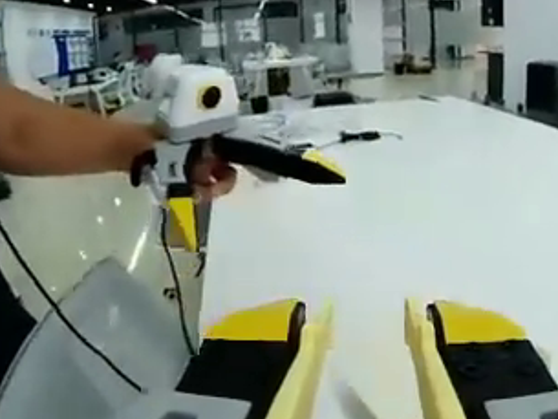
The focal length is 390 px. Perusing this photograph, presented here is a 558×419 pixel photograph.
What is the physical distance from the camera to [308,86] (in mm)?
5676

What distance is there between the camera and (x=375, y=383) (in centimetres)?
39.4

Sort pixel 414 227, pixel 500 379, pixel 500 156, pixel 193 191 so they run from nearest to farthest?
pixel 500 379 < pixel 193 191 < pixel 414 227 < pixel 500 156

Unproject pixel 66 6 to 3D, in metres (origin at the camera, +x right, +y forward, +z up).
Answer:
(-4.359, 5.923, 3.511)

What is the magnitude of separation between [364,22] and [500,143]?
5.215 meters

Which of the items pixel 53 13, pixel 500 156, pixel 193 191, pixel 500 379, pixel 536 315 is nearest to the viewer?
pixel 500 379

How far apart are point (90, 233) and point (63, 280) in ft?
2.114

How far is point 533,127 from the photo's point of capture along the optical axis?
3.921 ft

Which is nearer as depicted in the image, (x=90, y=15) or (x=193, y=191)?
(x=193, y=191)

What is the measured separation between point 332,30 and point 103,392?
6.349m

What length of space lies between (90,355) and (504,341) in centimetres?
39.3

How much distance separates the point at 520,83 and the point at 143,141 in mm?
3433

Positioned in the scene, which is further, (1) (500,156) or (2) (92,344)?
(1) (500,156)

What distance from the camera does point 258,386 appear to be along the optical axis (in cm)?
7.8

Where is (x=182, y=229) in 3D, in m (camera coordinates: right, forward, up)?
(-0.081, 0.315, -0.018)

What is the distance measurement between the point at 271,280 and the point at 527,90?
276.6cm

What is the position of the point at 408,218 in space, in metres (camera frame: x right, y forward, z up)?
(0.255, 0.739, -0.022)

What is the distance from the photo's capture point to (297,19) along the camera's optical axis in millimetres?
5743

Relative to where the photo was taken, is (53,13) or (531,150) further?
(53,13)

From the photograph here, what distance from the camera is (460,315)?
0.302ft

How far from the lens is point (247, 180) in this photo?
1.038 m

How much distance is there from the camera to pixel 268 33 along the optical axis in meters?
5.863

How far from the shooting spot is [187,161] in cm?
35.8
